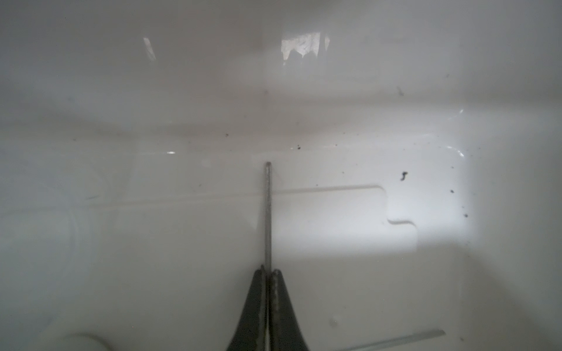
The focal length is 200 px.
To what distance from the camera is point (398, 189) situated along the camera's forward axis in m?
0.103

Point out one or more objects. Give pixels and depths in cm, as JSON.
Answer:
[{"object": "thin grey stick", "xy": [267, 213], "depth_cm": 9.2}]

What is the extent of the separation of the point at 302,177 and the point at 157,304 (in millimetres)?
83

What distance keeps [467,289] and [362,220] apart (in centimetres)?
7.9

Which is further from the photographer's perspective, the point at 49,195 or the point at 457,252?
the point at 457,252

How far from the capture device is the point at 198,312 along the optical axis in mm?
90

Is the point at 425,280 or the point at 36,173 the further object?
the point at 425,280

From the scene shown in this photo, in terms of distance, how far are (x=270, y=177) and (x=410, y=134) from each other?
7.4 centimetres

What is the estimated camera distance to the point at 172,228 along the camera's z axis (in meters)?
0.085

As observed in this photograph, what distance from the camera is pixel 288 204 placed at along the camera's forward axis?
9.4 centimetres

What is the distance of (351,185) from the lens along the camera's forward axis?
0.322 ft

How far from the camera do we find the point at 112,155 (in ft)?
0.254

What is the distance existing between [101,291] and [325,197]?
0.105m

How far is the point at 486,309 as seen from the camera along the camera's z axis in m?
0.110

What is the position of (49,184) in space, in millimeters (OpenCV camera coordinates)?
(-86, 6, 76)

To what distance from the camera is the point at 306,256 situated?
0.319ft

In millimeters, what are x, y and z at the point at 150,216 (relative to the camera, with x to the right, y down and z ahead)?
(-50, 19, 83)
